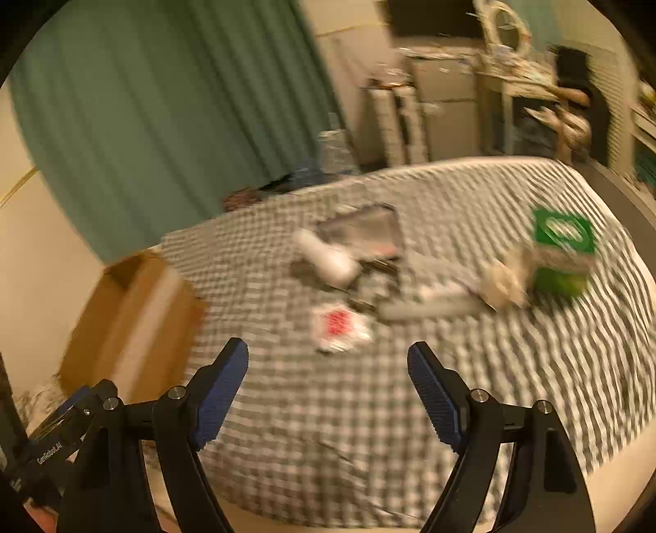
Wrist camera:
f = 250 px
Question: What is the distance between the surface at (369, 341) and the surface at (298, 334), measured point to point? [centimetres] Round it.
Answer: 9 centimetres or so.

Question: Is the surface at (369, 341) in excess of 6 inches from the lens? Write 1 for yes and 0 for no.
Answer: 1

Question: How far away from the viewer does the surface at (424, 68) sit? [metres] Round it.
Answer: About 1.05 metres.

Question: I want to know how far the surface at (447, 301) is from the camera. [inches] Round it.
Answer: That's 11 inches.

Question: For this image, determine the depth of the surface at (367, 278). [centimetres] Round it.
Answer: Its depth is about 34 centimetres.

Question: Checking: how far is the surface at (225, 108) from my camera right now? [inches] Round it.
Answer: Roughly 63 inches.

